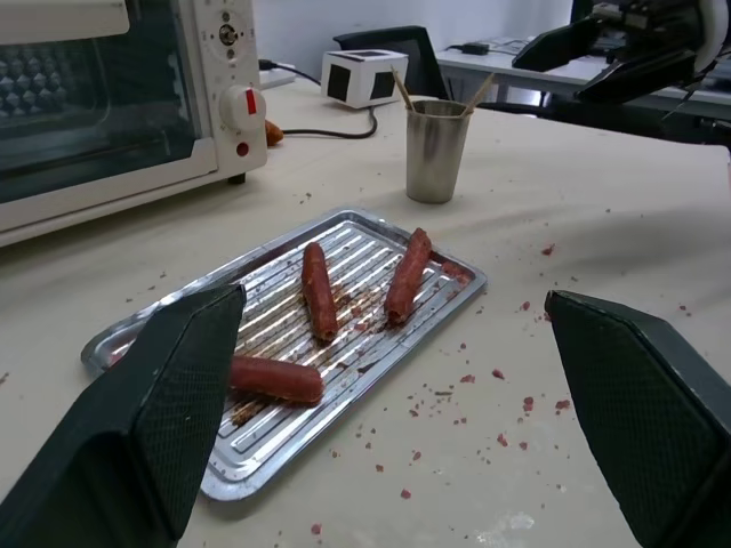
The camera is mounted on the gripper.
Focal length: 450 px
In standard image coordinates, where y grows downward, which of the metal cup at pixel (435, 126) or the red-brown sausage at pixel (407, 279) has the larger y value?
the red-brown sausage
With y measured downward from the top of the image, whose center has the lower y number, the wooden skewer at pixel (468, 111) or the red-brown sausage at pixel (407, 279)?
the wooden skewer
